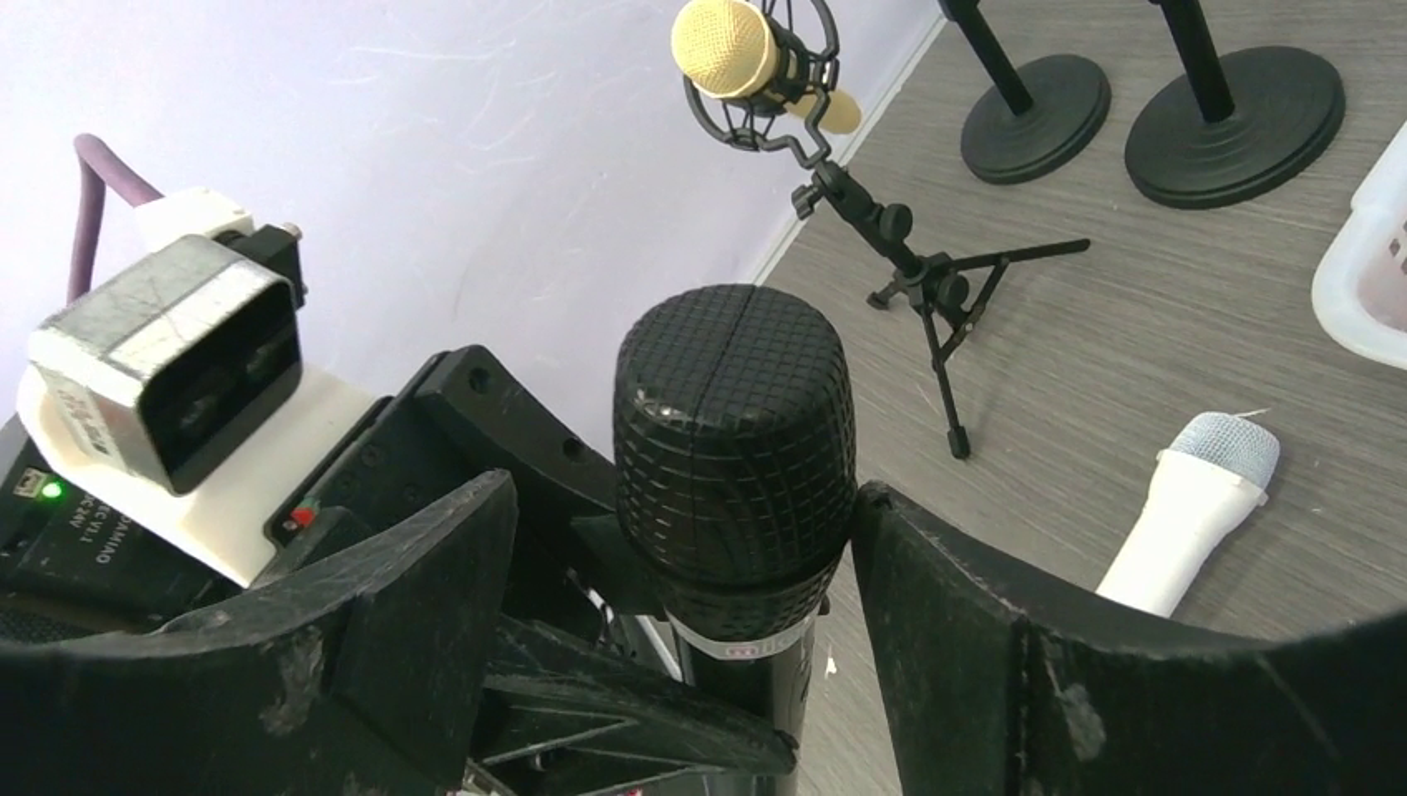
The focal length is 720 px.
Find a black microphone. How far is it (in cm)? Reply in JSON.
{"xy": [735, 407], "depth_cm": 10.4}
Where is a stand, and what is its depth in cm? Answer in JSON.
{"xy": [1238, 125], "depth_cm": 43.5}
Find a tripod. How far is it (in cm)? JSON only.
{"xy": [929, 281], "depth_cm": 47.1}
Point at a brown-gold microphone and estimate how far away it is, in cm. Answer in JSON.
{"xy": [725, 48], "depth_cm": 36.1}
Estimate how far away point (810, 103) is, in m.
0.40
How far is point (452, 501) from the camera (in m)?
0.13
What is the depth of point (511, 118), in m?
0.64
